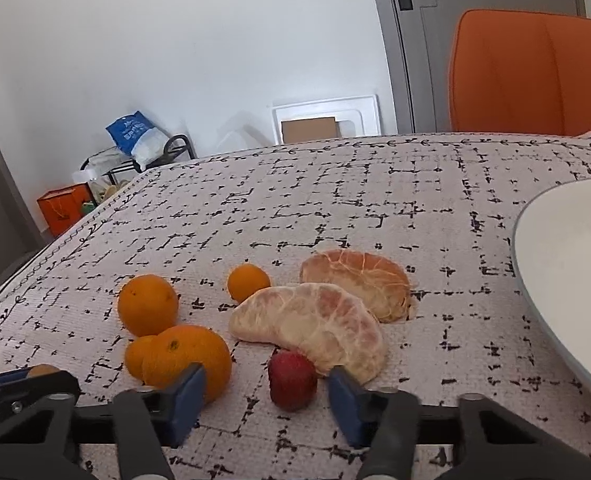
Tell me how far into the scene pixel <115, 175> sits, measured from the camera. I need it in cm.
About 187.3 cm.
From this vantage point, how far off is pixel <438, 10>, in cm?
It's 126.9 cm away.
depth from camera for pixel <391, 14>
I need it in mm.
Pixel <391, 14> sits about 1330 mm away.
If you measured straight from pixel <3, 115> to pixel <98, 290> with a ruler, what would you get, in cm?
I get 262.9 cm.
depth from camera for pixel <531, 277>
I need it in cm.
Depth: 15.4 cm.
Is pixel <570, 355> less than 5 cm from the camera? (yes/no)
no
